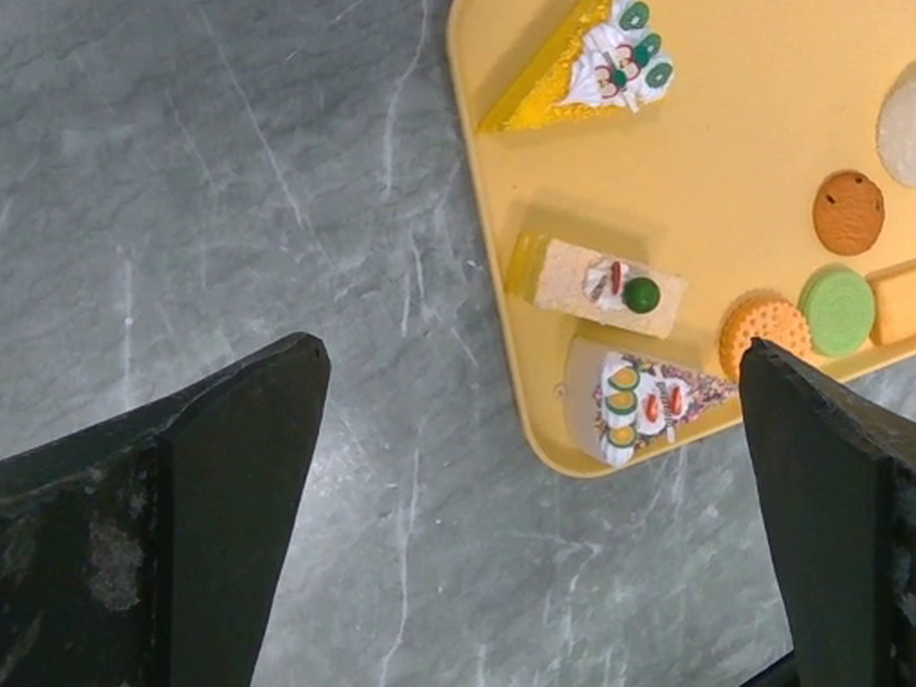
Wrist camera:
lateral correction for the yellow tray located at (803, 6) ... right
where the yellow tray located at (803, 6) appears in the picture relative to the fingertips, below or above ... above
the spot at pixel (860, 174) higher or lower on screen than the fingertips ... higher
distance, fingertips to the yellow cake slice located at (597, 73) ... 16.6 cm
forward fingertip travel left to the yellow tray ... 24.7 cm
